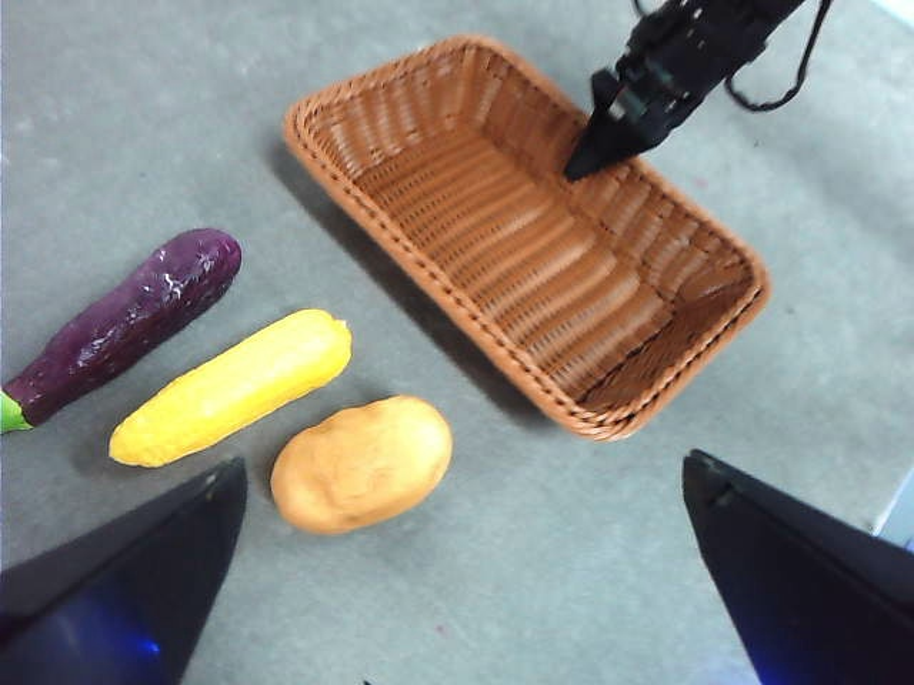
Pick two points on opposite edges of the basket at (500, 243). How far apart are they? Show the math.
Physical span: about 29.8 cm
Opposite edges: (373, 70), (694, 375)
Apparent span = sqrt((694 - 373)^2 + (375 - 70)^2) = 443 px
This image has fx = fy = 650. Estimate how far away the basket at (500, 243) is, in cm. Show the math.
Depth = focal length * physical span / apparent span = 650 * 29.8 / 443 = 43.7 cm
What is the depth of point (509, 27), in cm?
61.2
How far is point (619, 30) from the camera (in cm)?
64.2
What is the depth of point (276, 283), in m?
0.423
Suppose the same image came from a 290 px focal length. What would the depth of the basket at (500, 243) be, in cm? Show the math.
Depth = focal length * physical span / apparent span = 290 * 29.8 / 443 = 19.5 cm
